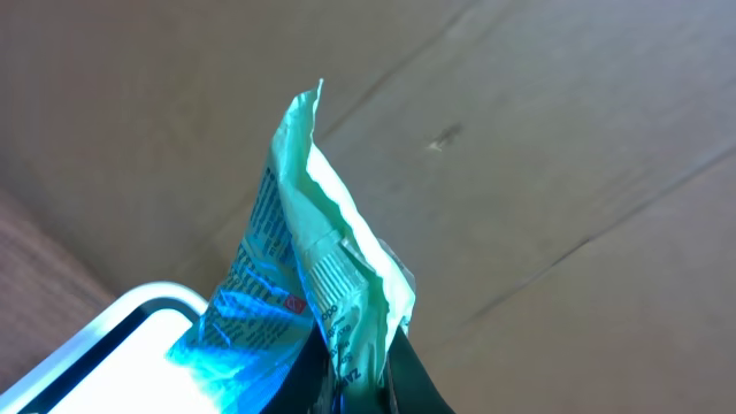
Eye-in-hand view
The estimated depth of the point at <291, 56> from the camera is 21.2 centimetres.
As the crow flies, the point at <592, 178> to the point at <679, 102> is 5.6 centimetres.
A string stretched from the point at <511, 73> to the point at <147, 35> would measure 21.1 centimetres.
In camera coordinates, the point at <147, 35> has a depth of 22.0 centimetres.
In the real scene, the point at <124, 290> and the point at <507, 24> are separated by 28.9 centimetres, point to point.
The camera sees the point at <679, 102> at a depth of 19.4 centimetres.
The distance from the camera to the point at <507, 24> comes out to 19.5 centimetres.
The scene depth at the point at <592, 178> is 20.7 centimetres.
